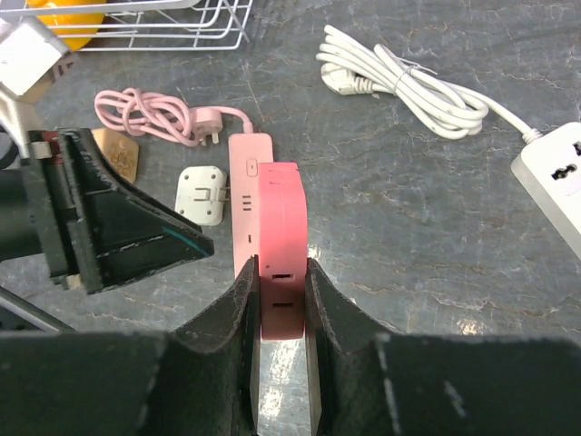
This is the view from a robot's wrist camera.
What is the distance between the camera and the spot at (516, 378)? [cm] Approximately 3 cm.
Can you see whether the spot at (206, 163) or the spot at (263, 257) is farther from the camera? The spot at (206, 163) is further.
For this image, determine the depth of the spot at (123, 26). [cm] That's 47 cm.
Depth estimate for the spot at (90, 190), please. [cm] The depth is 21 cm.
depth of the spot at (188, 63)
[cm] The spot at (188, 63) sits about 45 cm away.
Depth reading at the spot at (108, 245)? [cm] About 23 cm.
